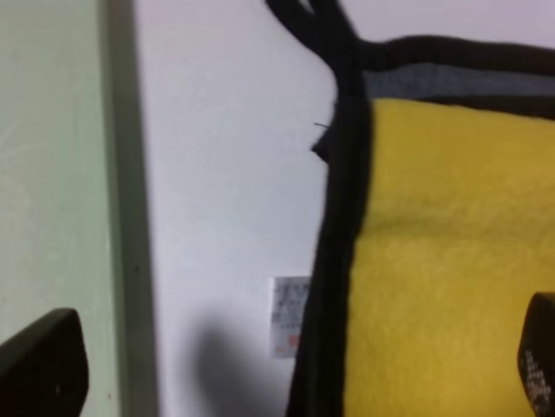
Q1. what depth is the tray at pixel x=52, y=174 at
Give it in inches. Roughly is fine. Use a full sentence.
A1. The tray at pixel x=52, y=174 has a depth from the camera of 8 in.

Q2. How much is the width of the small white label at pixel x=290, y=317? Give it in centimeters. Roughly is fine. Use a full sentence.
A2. A gripper closing on the small white label at pixel x=290, y=317 needs an opening of about 1 cm.

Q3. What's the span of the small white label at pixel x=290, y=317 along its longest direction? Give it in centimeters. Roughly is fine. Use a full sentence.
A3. In real life, the small white label at pixel x=290, y=317 is about 3 cm long.

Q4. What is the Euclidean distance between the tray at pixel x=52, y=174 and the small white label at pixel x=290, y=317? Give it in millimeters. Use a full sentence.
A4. The straight-line distance between the tray at pixel x=52, y=174 and the small white label at pixel x=290, y=317 is 99 mm.

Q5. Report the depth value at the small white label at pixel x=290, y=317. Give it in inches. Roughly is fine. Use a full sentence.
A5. Along the camera's viewing axis, the small white label at pixel x=290, y=317 is 7 in out.

